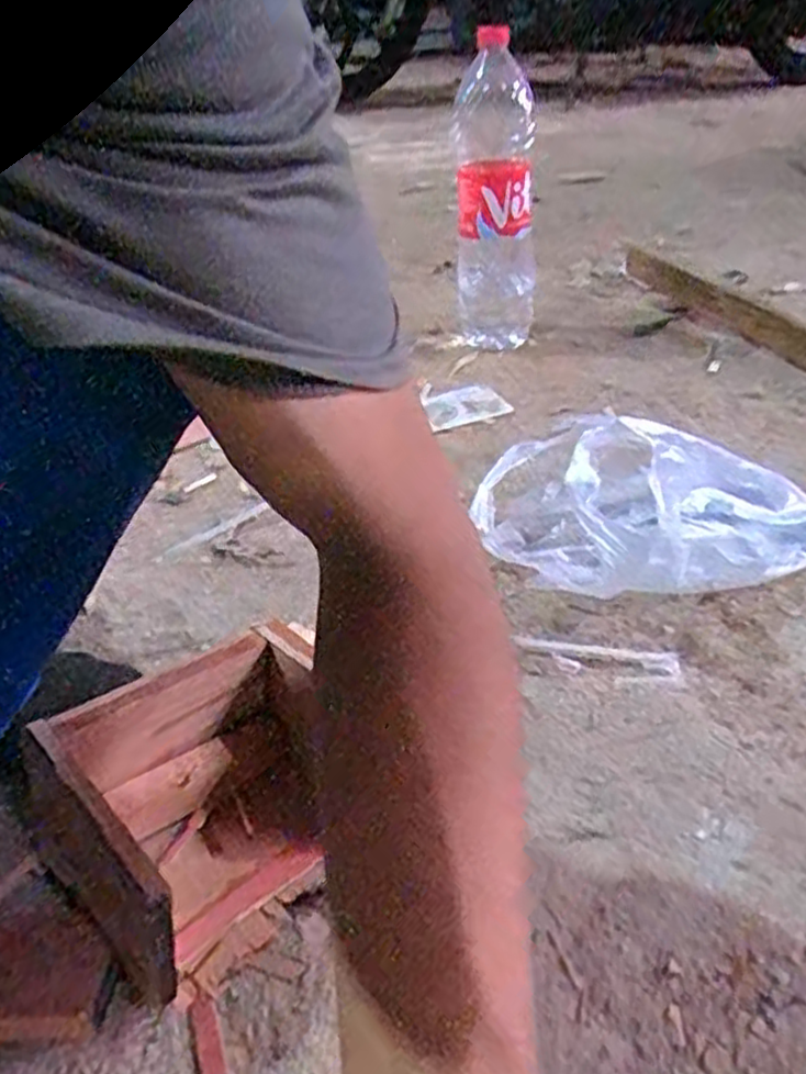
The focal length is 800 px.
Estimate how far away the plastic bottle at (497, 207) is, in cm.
90.9
